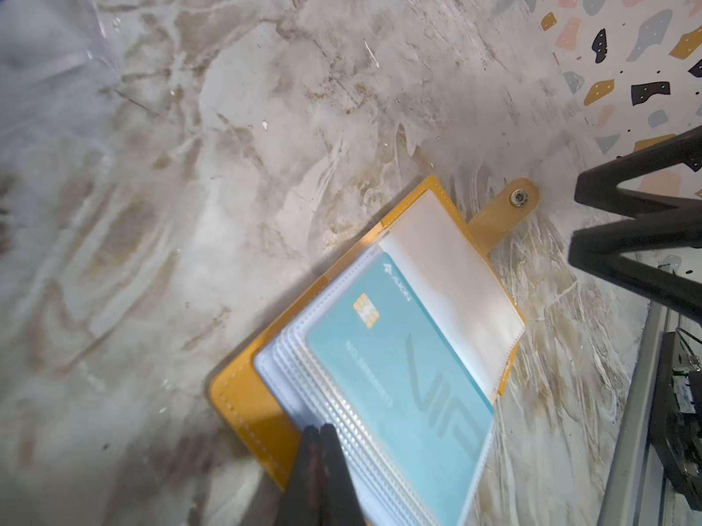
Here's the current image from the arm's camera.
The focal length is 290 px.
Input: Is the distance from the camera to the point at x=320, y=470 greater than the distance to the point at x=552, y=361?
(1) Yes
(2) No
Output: 2
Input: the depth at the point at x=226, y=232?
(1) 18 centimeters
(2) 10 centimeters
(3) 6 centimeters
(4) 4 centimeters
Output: 2
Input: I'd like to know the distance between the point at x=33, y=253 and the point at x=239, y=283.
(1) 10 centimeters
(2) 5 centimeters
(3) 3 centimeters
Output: 2
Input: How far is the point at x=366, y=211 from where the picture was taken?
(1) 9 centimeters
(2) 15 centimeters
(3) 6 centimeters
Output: 2
